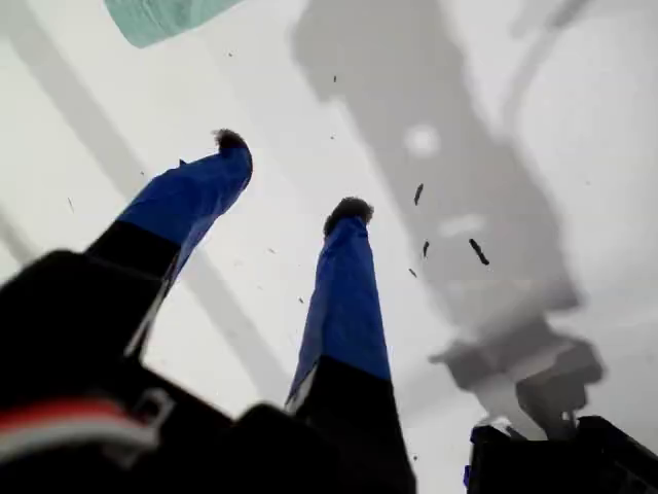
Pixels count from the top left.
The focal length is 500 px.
Work out how far point (515,72) is from the camera's viewpoint. Reply in plain English.
About 19.6 cm from the camera.
Give me the depth of point (107,192). Reply in plain English.
Looks like 31.8 cm.
What is the distance between point (487,291) and point (515,72), measured point to point? Reply in plain English.
My estimate is 10.7 cm.
Identify whichever of point (597,136) and point (487,291) lies farther from the camera. Reply in plain English.
Point (487,291), by depth.
Measure point (520,161) to point (514,420), straight line. Reply in plain English.
That's roughly 15.9 cm.
